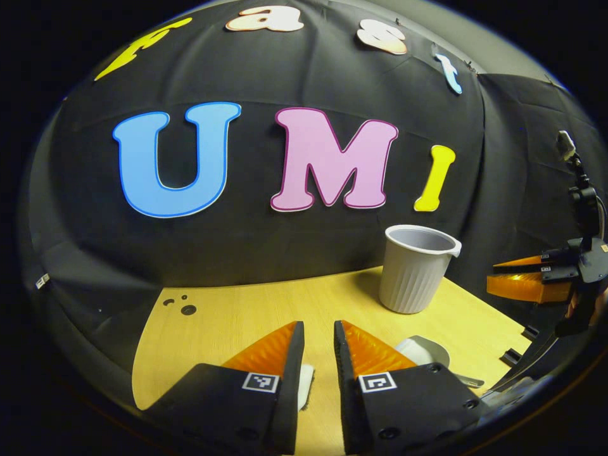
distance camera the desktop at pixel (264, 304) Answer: About 55.0 cm.
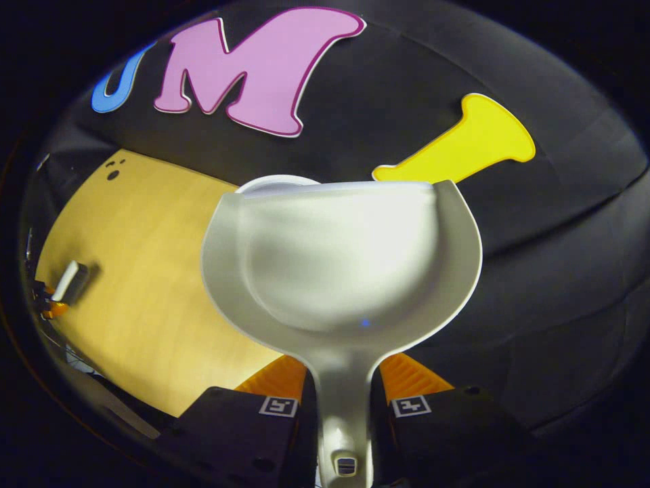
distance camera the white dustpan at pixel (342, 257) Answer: About 16.7 cm.
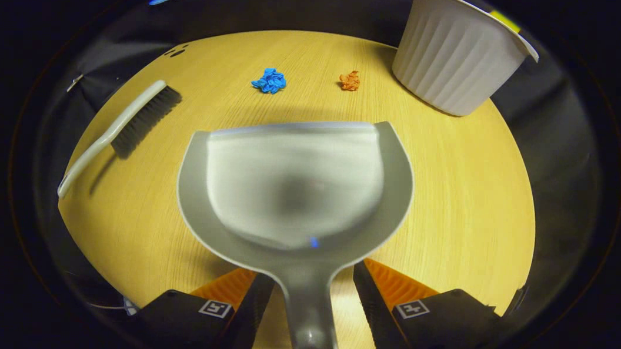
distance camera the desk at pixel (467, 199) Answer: About 17.5 cm.
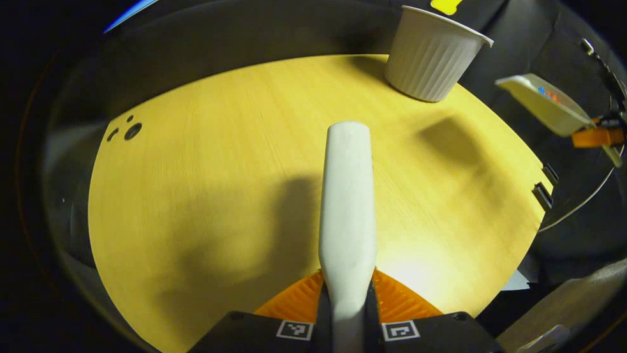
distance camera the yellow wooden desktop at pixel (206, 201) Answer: About 22.8 cm.
